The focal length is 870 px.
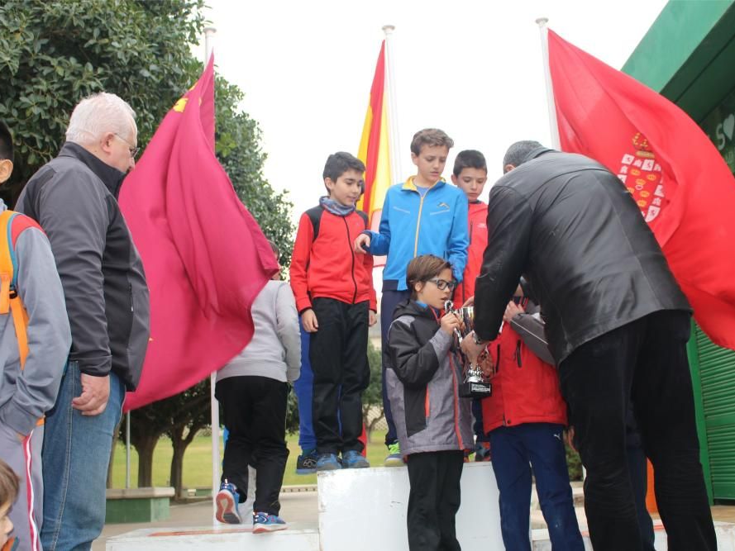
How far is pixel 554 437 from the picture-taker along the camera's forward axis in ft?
14.1

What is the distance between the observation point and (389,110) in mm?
8171

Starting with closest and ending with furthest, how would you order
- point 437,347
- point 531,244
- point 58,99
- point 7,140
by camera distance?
1. point 7,140
2. point 531,244
3. point 437,347
4. point 58,99

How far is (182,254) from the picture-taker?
6.05 metres

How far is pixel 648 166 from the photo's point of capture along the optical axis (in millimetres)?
5242

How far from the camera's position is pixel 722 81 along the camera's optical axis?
9.21m

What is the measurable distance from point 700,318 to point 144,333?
2.90 m

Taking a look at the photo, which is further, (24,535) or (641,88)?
(641,88)

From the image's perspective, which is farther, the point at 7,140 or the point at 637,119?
the point at 637,119

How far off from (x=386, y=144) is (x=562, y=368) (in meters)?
4.82

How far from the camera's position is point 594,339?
3.36 m

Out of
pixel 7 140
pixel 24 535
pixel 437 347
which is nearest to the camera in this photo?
pixel 24 535

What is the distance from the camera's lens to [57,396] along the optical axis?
286 centimetres

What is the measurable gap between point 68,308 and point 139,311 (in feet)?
1.15

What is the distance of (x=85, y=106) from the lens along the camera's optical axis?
11.6ft

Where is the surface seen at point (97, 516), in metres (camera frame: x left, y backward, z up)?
(0.91, -2.97, -0.82)

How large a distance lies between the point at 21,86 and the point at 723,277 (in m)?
7.11

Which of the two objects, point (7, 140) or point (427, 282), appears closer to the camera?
point (7, 140)

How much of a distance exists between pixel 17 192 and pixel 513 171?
25.3 ft

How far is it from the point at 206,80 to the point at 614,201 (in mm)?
4043

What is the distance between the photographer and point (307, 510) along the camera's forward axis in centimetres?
1548

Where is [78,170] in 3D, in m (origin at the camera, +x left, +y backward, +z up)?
(1.06, -3.21, 0.39)

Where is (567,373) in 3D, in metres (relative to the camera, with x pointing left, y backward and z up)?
(-0.80, -3.48, -0.39)
